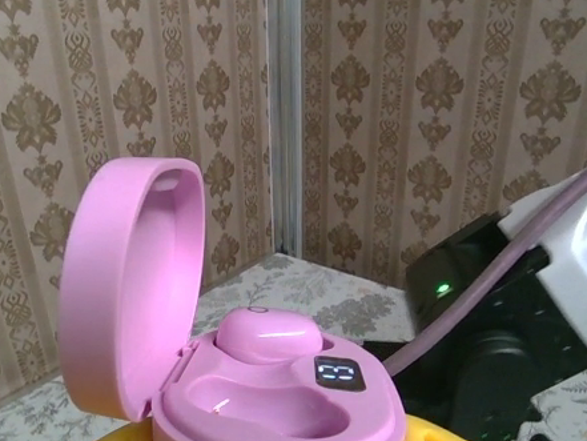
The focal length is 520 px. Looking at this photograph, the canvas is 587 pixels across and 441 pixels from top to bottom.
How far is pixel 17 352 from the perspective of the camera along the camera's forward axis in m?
0.595

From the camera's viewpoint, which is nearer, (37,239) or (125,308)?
(125,308)

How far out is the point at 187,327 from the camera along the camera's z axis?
4.20 inches

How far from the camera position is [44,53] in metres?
0.562

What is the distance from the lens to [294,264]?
0.881 meters

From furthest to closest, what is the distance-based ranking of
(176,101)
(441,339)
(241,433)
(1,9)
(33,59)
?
(176,101)
(33,59)
(1,9)
(441,339)
(241,433)

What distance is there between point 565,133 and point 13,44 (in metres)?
0.644

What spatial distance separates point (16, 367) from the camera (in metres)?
0.596

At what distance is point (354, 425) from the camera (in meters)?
0.070

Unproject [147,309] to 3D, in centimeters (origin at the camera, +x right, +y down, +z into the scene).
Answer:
(-2.7, 1.7, 9.5)

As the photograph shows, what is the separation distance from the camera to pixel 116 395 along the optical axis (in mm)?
64

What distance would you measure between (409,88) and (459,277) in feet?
1.896

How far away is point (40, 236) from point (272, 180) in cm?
43.7

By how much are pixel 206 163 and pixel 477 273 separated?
24.11 inches

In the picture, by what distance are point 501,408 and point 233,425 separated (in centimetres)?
18.6

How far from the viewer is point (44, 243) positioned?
23.65 inches

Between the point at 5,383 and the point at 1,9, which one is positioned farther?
the point at 5,383

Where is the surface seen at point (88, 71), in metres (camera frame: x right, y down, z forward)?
(-0.241, -0.175, 0.608)

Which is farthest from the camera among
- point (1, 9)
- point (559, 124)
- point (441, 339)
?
point (559, 124)

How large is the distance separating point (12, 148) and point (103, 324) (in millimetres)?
574

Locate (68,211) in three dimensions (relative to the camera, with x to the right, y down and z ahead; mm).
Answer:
(-274, -11, 620)

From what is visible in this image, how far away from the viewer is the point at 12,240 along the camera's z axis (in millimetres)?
568

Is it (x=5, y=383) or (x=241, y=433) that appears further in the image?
(x=5, y=383)
